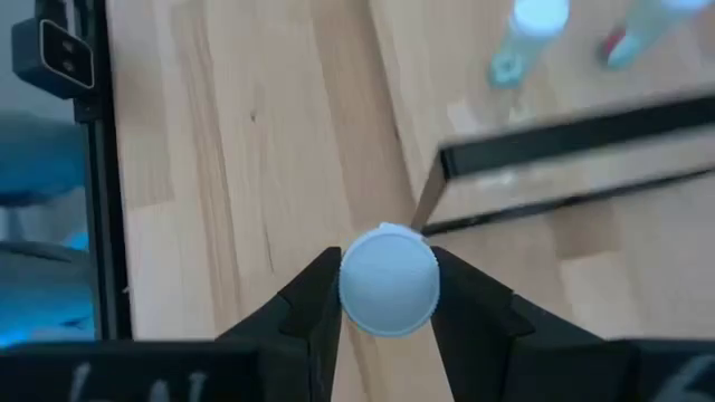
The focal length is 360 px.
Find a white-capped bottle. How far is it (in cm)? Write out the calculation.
Pixel: (389, 280)
Opposite edges: (389, 222), (389, 336)
Span in pixels = 336 - 222 = 114 px
Real span ≈ 2.7 cm
Depth = focal length · real span / span in pixels = 360 · 2.7 / 114 = 8.5 cm
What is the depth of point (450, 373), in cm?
8.6
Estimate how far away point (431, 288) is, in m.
0.088
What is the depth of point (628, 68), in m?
0.225
